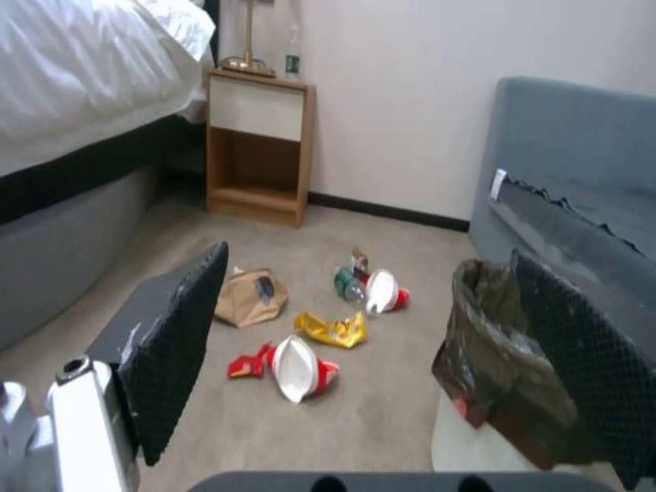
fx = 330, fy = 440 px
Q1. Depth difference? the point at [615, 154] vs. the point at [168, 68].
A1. By about 0.35 m.

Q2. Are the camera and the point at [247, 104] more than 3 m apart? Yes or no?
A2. no

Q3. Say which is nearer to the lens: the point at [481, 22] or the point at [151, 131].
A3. The point at [151, 131] is closest.

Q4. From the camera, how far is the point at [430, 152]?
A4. Around 1.57 m.

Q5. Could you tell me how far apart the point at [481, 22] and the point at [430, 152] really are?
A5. I get 0.44 m.

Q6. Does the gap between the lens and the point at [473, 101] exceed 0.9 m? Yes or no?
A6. yes

